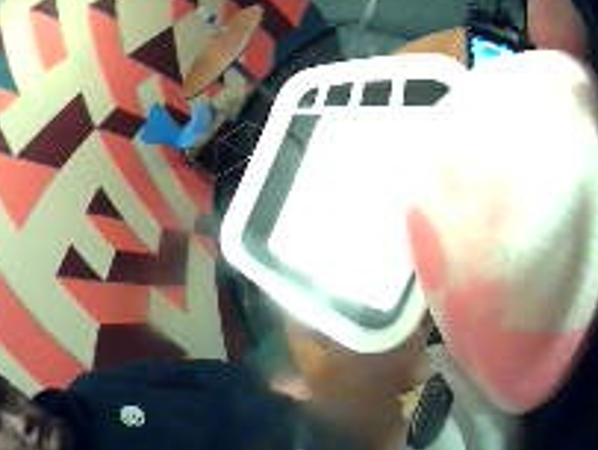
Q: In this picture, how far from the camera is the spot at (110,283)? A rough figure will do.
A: The depth is 103 cm.
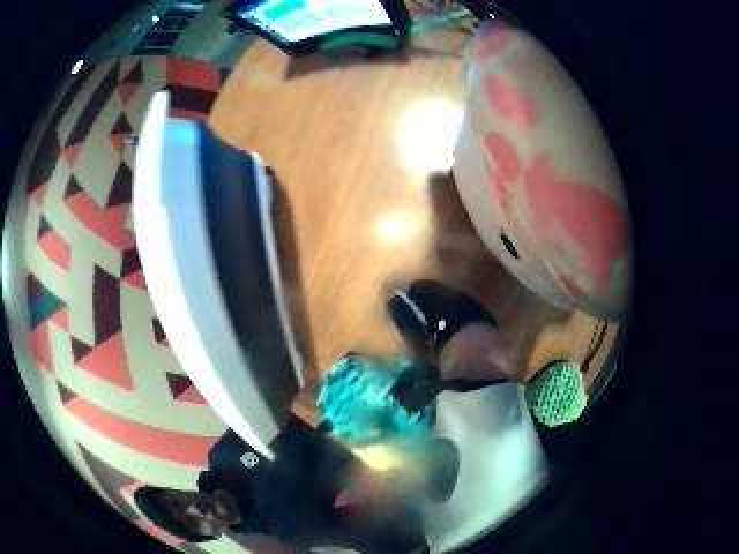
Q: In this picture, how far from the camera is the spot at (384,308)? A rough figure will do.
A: The depth is 14 cm.
